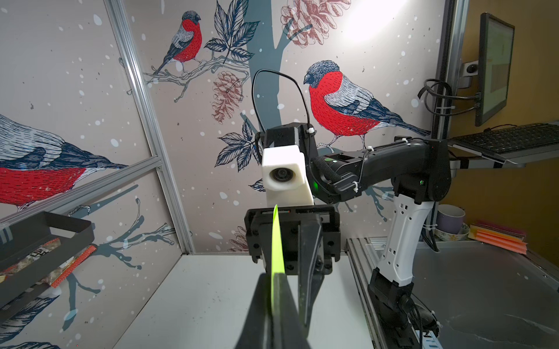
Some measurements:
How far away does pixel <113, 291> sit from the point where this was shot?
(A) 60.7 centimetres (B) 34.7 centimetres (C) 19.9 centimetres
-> A
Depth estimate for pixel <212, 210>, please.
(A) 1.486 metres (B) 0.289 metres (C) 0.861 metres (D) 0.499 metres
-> C
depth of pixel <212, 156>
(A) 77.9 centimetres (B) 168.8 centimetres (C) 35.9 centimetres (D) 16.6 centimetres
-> A
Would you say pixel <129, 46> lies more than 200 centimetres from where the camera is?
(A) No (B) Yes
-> A
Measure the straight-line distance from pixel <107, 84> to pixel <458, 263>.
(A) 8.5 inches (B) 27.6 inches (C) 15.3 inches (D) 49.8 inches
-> D
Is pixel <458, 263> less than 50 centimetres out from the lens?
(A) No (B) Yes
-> A
